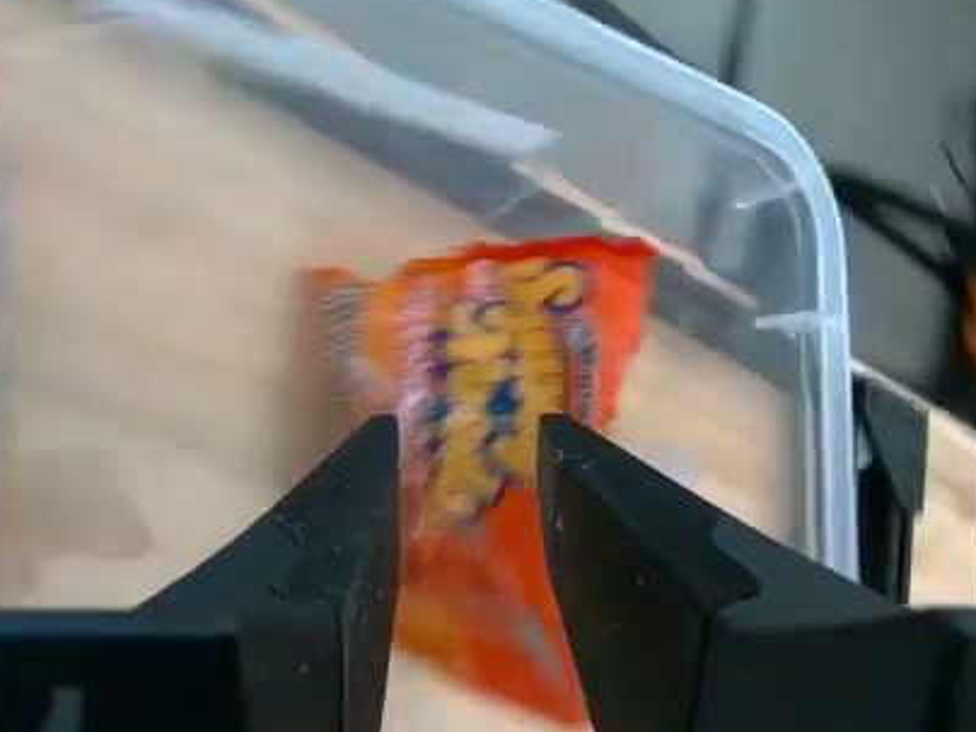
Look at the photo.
How far ahead of the fingertips, along the gripper's axis, is the orange-red noodle packet located at (494, 387)?
a) 11.9 cm b) 25.7 cm c) 121.0 cm d) 55.8 cm
a

Give the horizontal offset in the image from the fingertips to the orange-red noodle packet located at (494, 387).
right: 1.7 cm

